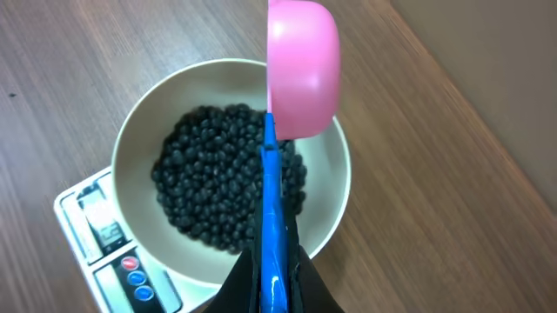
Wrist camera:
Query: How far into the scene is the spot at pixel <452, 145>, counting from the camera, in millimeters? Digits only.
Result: 348
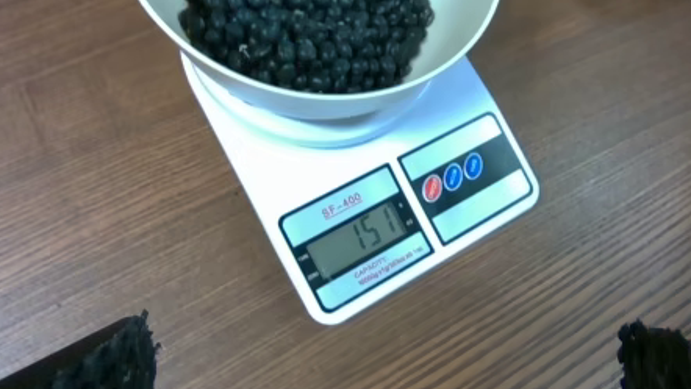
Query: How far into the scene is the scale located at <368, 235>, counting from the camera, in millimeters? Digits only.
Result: 270
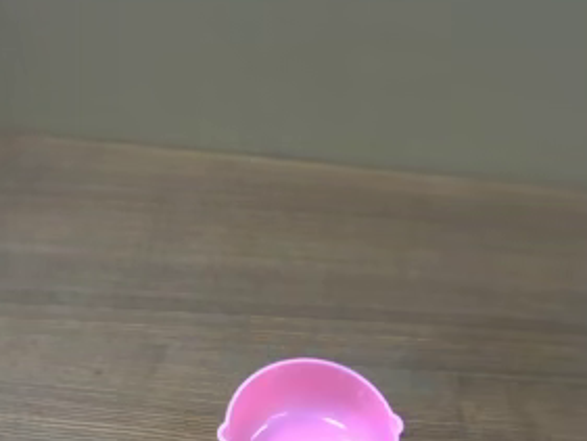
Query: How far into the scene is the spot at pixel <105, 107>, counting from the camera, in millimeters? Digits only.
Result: 623
